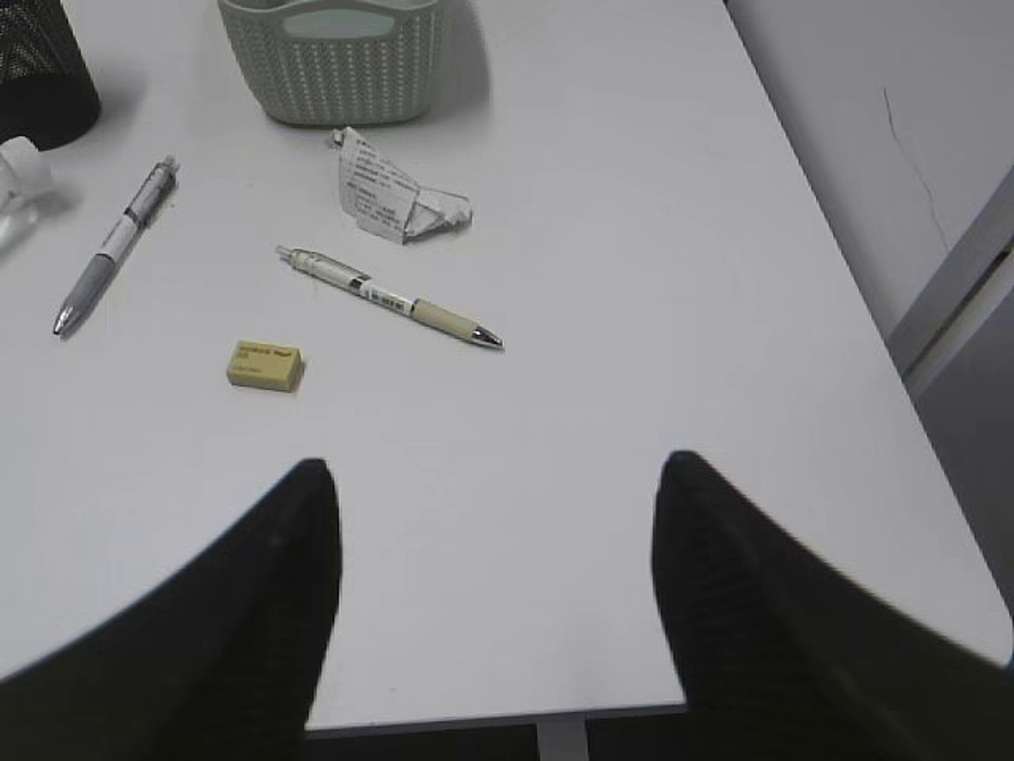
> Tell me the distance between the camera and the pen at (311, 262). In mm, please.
447 millimetres
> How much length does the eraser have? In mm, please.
35 millimetres
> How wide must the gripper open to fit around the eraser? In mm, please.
23 millimetres
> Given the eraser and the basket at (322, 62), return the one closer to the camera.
the eraser
